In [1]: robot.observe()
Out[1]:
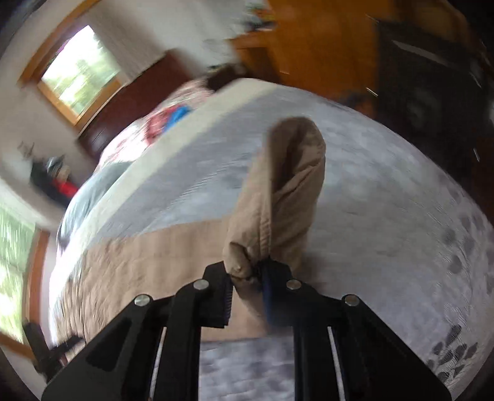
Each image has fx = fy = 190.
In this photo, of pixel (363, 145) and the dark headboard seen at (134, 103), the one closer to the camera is pixel (363, 145).
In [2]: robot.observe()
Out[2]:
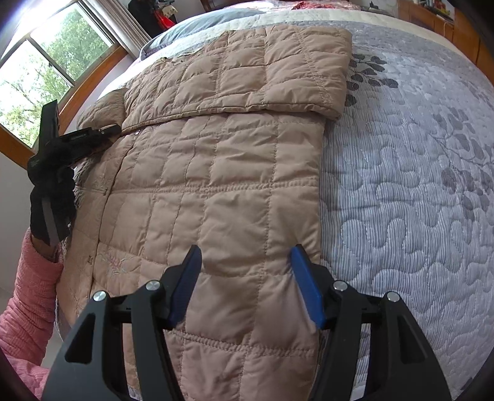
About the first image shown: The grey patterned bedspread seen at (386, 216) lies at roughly 157 mm from the camera.
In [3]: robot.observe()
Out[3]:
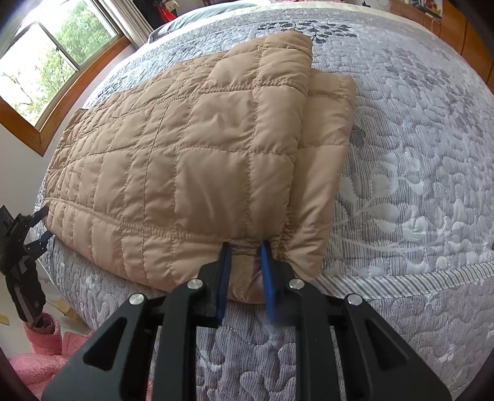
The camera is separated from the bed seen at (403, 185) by 118 mm.
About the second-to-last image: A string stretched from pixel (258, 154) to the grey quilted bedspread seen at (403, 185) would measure 119 mm.
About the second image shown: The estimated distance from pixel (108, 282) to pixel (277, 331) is 167 mm.
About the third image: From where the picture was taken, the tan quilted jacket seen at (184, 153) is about 124 mm away.
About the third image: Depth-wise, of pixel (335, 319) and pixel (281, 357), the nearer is pixel (335, 319).
